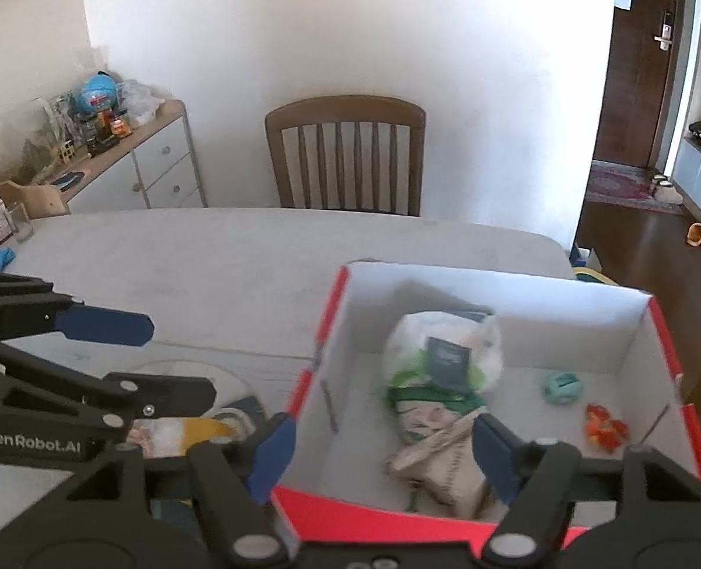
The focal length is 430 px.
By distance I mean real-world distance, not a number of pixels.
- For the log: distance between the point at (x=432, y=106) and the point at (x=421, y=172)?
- 201 millimetres
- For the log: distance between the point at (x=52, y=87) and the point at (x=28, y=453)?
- 1425 millimetres
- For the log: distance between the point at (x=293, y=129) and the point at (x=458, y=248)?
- 809 millimetres
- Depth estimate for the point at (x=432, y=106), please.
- 1159 millimetres
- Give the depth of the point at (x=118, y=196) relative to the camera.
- 1008 millimetres
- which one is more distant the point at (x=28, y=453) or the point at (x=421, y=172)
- the point at (x=421, y=172)
